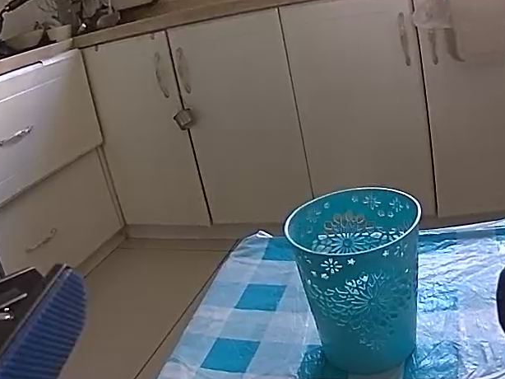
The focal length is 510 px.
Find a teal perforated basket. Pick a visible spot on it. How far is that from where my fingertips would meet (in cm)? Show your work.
Where the fingertips would meet: at (295, 268), depth: about 12.9 cm
Teal perforated basket: at (381, 265), depth: about 41.9 cm
Forward = object depth - fingertip depth = 41.9 - 12.9 = 29.0 cm
Right of the fingertips: about 7.6 cm
Down from the fingertips: about 8.1 cm
Distance = sqrt(forward^2 + right^2 + down^2) = sqrt(29.0^2 + 7.6^2 + 8.1^2) = 31.1 cm
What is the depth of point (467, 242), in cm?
65.2
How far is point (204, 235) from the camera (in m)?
1.705
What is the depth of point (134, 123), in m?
1.627
